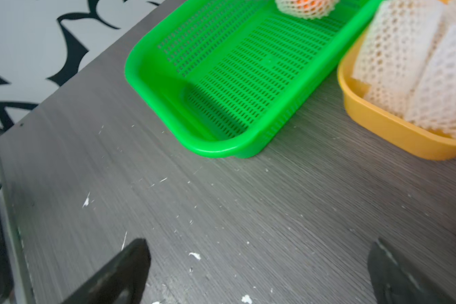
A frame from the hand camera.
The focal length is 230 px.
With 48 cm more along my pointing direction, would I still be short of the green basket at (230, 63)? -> no
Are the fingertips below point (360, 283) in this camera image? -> no
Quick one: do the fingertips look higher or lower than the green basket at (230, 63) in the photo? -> lower
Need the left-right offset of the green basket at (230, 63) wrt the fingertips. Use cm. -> 6.3 cm left
